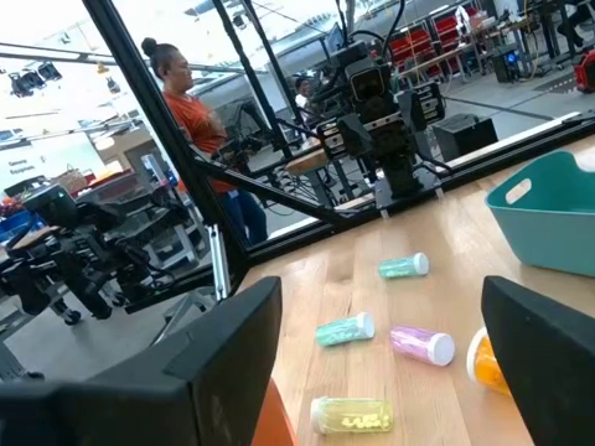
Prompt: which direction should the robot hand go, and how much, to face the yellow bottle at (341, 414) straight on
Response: 19 mm left, then 207 mm down

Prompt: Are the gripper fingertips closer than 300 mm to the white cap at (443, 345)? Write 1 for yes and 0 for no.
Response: 1

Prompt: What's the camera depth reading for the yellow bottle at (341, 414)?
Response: around 329 mm

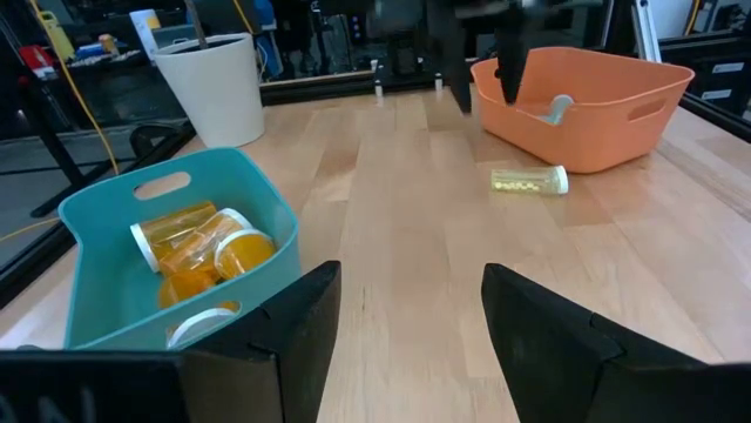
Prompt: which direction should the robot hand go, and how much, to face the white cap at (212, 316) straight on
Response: 101 mm left, then 67 mm down

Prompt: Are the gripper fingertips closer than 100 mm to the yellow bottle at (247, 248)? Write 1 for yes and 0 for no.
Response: 0

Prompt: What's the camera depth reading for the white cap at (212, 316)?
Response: around 206 mm

